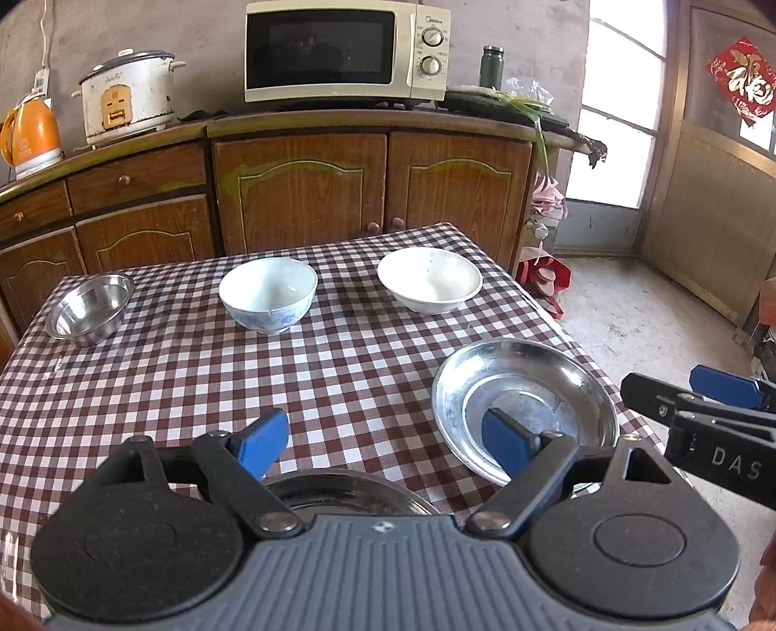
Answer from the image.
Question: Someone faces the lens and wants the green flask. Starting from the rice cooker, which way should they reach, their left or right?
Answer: left

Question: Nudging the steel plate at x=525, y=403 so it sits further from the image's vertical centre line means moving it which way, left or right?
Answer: right

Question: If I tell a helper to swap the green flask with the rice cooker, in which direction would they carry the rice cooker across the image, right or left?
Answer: right

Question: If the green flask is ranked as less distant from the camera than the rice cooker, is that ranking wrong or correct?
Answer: wrong

